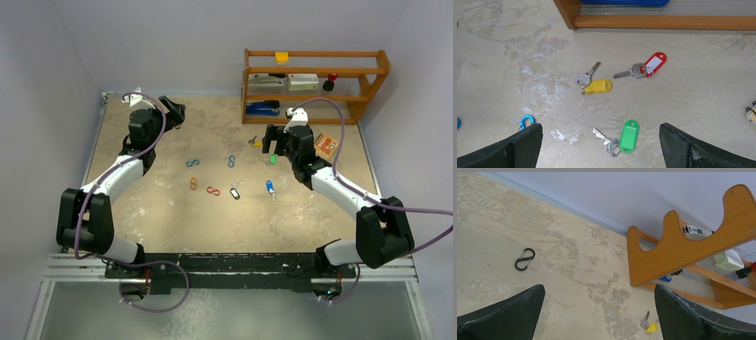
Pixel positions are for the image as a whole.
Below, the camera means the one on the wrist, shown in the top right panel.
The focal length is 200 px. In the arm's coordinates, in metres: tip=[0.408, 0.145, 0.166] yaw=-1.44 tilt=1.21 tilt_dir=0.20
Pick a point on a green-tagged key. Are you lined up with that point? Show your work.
Green-tagged key: pixel (621, 138)
Going straight down, the gripper lands at: (620, 147)
Offset right in the image ~ 0.002 m
Offset up in the image ~ 0.013 m
Image right, in the arm's axes = (cos(yaw), sin(yaw)) = (cos(-1.44), sin(-1.44)) = (0.130, -0.991)
Image up, in the arm's axes = (-sin(yaw), cos(yaw)) = (0.991, 0.130)
Move = offset right * image right + offset up * image up = 0.002 * (0.130, -0.991) + 0.013 * (0.991, 0.130) = (0.013, 0.000) m
Goal = tip + move = (0.408, 0.145) + (0.013, 0.000) = (0.421, 0.145) m
Distance to move = sqrt(0.013**2 + 0.000**2) = 0.013 m
Lined up (within 0.02 m)? 0.013 < 0.02, so yes
